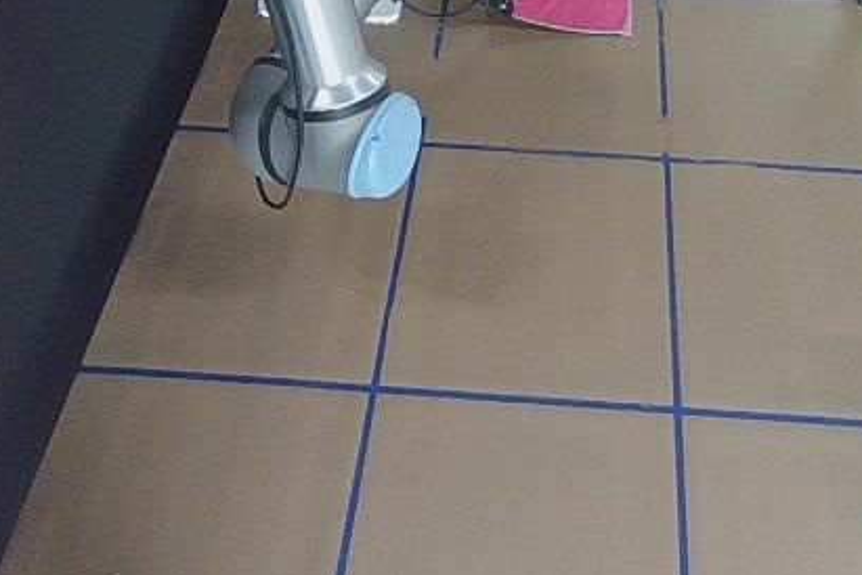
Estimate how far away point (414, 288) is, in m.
1.10
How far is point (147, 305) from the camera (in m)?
1.09
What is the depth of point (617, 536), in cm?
91.9
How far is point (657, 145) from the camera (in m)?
1.25
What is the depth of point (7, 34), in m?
0.95
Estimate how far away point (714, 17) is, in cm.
142.8
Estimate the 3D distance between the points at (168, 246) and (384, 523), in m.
0.52
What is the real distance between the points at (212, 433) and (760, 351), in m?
0.73
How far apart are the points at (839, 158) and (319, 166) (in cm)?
83.1
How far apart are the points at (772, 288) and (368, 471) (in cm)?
60.4
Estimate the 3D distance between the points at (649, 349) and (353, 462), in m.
0.41
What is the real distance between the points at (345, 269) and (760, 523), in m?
0.64
